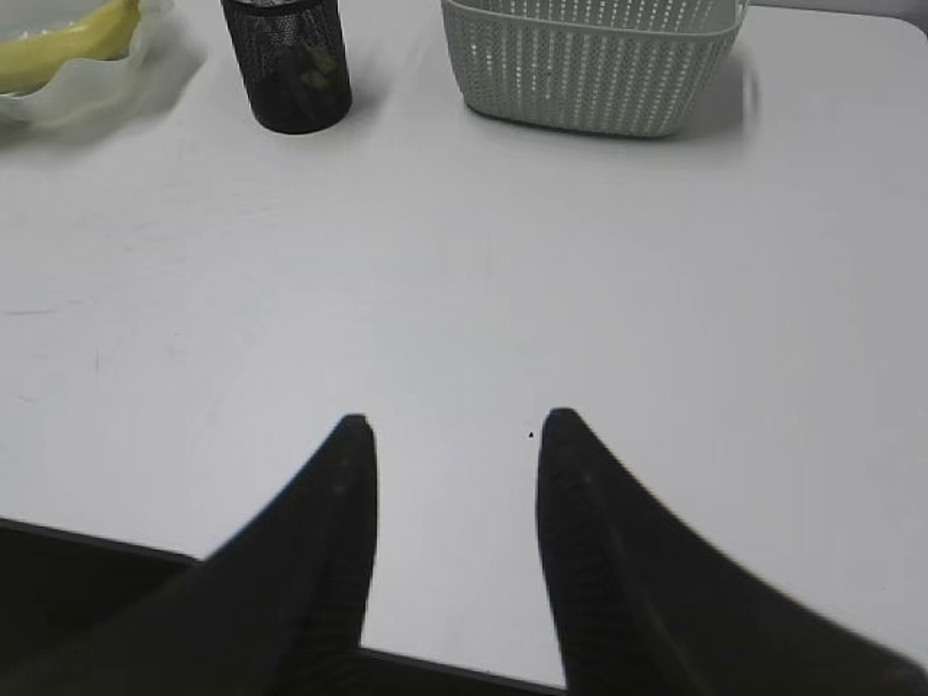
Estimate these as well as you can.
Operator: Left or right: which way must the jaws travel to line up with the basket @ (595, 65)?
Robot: right
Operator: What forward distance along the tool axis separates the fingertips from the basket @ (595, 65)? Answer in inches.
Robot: 15 inches
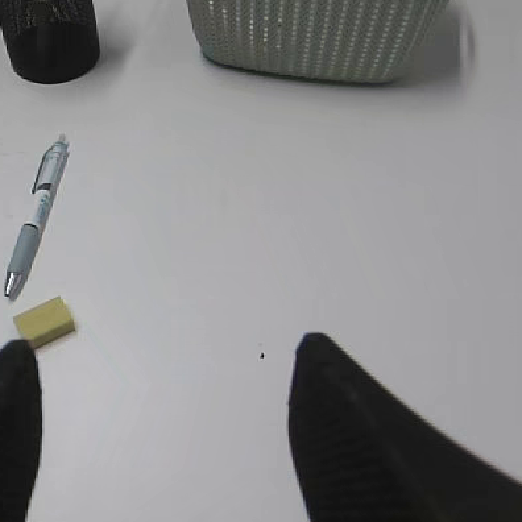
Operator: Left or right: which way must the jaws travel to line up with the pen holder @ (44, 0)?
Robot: left
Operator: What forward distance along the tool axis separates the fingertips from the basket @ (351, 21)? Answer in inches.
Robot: 14 inches
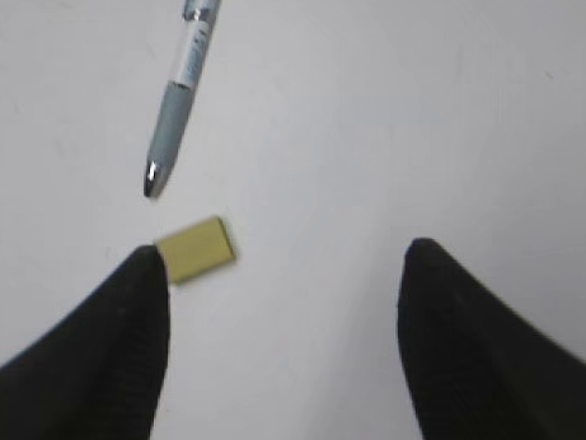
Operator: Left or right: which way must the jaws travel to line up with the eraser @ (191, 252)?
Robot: left
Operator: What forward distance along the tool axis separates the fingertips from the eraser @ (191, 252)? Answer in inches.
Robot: 5 inches
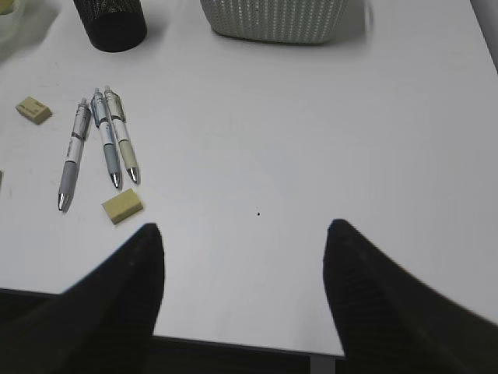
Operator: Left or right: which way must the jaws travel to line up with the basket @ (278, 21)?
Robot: right
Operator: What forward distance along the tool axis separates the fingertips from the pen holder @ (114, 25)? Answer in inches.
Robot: 15 inches
